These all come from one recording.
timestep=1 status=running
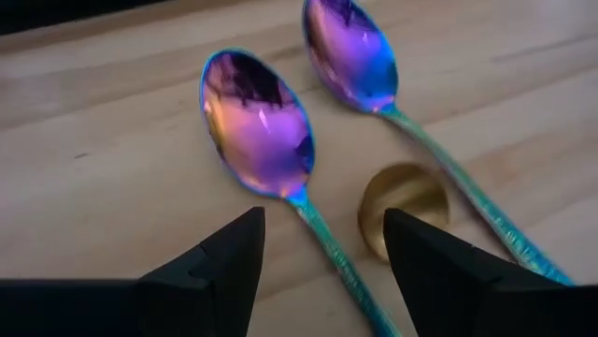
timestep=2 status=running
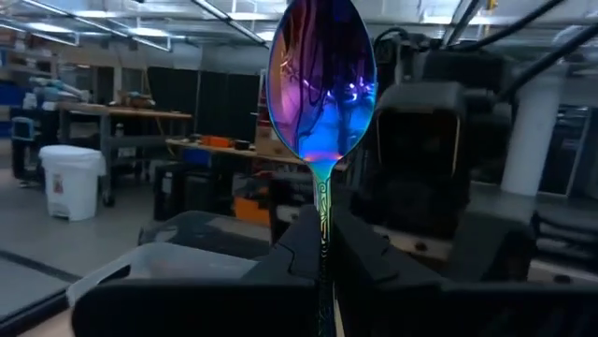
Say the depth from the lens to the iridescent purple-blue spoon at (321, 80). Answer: Approx. 103 mm.
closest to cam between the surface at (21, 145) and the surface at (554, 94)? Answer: The surface at (21, 145).
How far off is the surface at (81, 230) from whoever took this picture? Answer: Approx. 2433 mm.
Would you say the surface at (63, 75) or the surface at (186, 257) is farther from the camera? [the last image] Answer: The surface at (63, 75).
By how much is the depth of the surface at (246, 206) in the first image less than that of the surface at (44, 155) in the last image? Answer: 2390 mm.
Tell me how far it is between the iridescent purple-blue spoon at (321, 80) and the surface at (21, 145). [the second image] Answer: Approx. 4299 mm.
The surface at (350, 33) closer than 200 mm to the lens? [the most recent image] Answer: Yes.
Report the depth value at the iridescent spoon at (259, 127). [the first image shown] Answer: Approx. 118 mm.
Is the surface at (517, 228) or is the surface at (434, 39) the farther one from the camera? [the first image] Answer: The surface at (434, 39).
